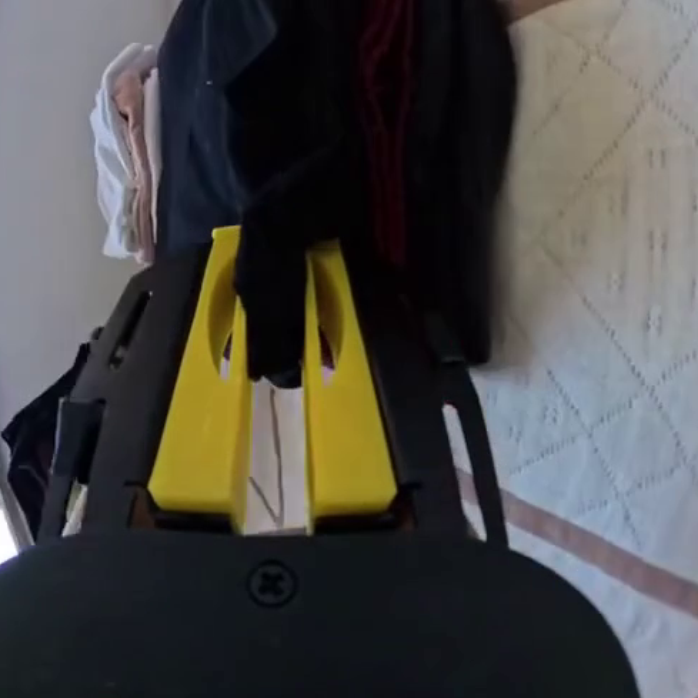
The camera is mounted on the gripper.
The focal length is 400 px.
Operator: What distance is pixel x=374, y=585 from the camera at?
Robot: Estimated at 5.2 centimetres.
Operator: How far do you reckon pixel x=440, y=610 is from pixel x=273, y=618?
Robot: Close to 2.3 centimetres.
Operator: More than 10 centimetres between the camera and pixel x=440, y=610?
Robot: no
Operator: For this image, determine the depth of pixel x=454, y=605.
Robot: 5.1 centimetres, roughly.
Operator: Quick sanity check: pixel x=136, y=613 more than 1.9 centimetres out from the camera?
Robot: yes
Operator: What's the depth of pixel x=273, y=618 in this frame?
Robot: 4.7 centimetres.
